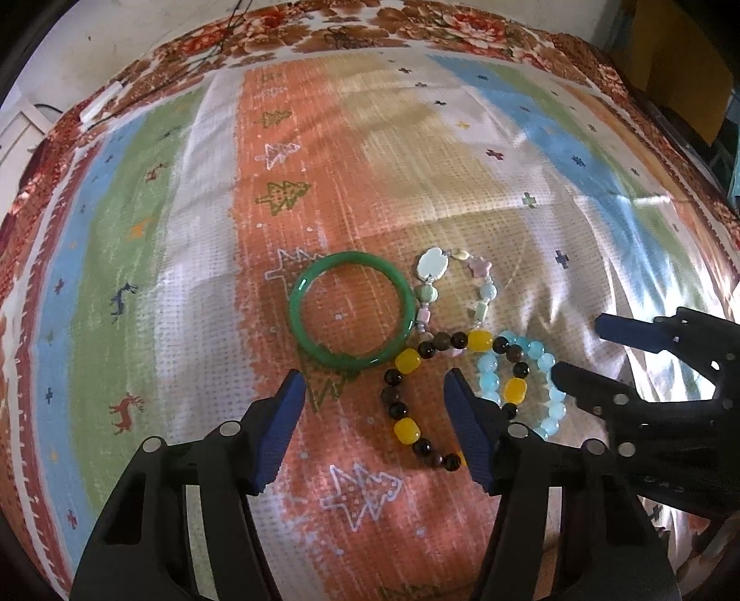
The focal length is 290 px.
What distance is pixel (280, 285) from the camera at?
around 6.6 inches
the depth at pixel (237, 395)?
around 5.4 inches
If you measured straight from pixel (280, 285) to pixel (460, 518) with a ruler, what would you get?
around 6.7 inches
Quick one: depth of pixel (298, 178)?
around 8.0 inches
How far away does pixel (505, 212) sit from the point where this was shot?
around 7.7 inches
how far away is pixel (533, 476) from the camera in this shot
around 2.2 inches
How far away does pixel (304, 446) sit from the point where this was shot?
around 5.1 inches
